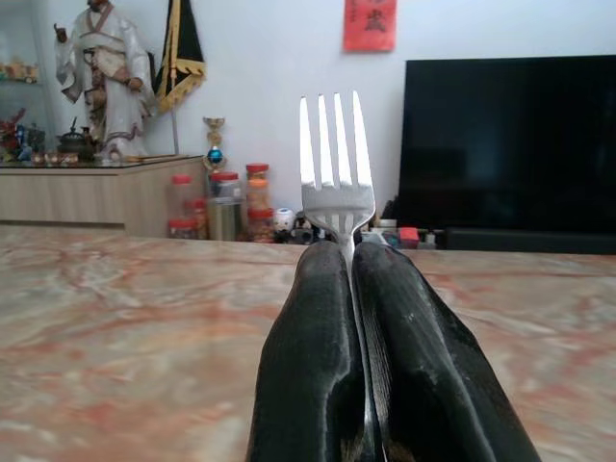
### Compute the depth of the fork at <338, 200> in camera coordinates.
12.3 cm

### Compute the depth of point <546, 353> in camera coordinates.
47.2 cm

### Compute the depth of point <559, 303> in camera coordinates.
60.6 cm

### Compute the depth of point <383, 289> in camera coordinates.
7.4 cm

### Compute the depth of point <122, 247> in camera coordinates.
93.0 cm

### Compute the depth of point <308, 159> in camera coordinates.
13.9 cm

